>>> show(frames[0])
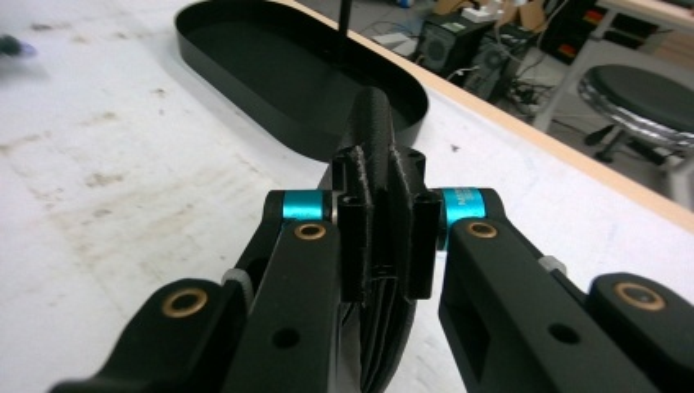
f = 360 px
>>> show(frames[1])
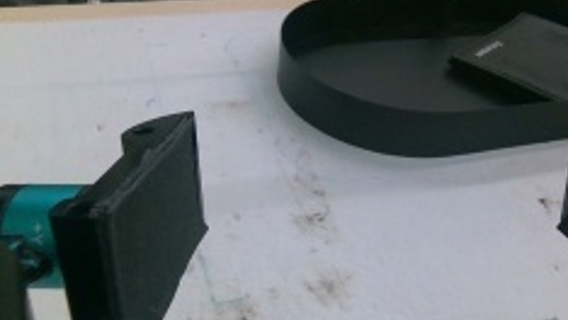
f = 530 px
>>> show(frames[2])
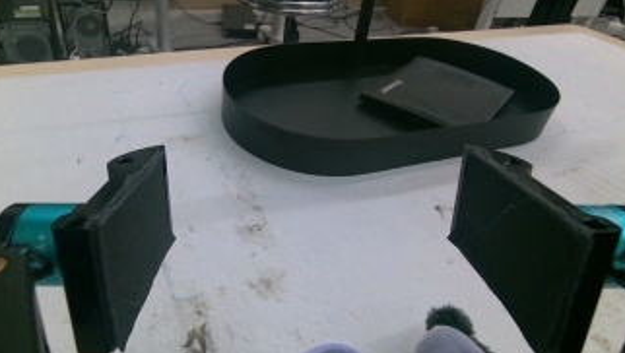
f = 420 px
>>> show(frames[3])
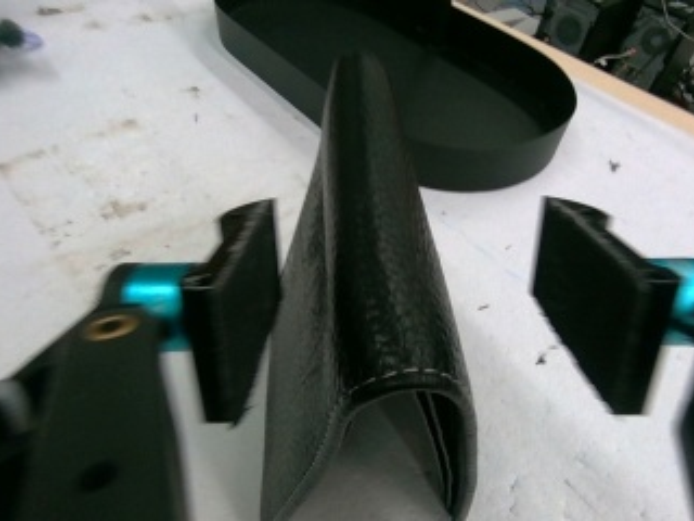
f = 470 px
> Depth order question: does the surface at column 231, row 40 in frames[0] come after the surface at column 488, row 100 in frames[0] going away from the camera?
no
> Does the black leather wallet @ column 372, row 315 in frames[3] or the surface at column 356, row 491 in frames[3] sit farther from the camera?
surface at column 356, row 491 in frames[3]
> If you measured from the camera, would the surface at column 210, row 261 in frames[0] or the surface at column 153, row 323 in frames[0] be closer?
surface at column 153, row 323 in frames[0]
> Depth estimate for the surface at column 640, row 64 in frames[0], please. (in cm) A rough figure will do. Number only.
143
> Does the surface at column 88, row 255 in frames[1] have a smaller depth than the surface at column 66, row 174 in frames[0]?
yes
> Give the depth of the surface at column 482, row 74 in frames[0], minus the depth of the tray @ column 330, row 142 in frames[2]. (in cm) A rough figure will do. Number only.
132
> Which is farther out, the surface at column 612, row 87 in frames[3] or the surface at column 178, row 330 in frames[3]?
surface at column 612, row 87 in frames[3]
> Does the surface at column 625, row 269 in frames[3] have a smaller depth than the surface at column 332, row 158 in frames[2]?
yes
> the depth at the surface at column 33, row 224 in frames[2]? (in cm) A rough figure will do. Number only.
7
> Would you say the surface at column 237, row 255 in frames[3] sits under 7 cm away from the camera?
no
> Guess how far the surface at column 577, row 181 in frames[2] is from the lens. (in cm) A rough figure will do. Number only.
32
